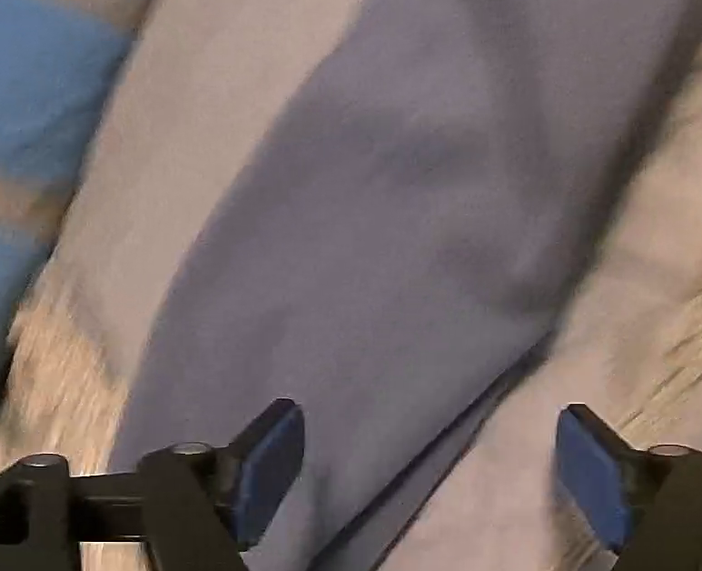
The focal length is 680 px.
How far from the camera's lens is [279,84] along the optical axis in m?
0.339

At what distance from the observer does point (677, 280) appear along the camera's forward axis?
0.156m

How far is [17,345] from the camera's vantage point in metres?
0.576

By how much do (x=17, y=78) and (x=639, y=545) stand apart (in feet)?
1.903

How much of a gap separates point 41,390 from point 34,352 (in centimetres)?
4.8

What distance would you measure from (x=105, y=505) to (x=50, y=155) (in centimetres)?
53.8

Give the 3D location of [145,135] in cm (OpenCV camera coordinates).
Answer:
(-15.8, -11.2, 49.3)

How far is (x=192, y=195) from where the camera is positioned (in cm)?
39.5

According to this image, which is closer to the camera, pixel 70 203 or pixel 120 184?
pixel 120 184

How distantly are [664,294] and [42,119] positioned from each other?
1.746 feet

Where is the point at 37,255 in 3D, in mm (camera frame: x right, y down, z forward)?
(-290, -25, 579)

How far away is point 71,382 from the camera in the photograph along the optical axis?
1.472ft

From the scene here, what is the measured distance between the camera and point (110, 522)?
0.294 ft

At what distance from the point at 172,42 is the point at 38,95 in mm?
133

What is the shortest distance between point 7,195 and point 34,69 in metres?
0.112

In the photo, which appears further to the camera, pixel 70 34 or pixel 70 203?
pixel 70 203

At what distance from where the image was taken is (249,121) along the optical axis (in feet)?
1.177

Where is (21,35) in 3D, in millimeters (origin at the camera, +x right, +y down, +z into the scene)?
(-285, -205, 499)

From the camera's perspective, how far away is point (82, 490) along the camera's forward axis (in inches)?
3.59

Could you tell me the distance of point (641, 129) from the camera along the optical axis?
0.169 m
